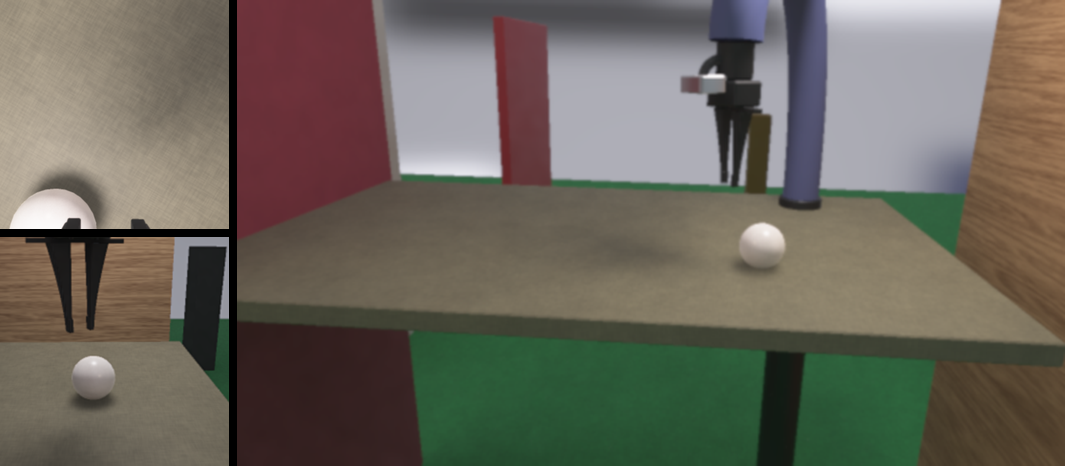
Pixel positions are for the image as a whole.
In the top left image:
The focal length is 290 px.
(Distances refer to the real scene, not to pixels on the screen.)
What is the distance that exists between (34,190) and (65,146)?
0.158 feet

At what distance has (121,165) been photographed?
0.826ft

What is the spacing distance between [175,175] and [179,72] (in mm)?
90

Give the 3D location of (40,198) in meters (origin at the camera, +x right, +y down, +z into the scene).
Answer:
(-0.054, 0.061, 0.203)

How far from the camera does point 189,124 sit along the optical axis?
254mm

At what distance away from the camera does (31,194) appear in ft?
0.81

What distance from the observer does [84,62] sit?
0.25 meters

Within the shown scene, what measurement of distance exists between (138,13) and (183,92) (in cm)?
7.9

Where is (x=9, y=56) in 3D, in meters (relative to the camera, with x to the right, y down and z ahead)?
(-0.093, -0.051, 0.248)

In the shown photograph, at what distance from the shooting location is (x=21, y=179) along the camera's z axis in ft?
0.81

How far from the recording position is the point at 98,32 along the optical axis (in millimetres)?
251

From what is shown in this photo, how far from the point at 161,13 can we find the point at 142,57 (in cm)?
4.1

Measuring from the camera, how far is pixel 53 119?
0.818ft

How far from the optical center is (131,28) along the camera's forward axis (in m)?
0.25
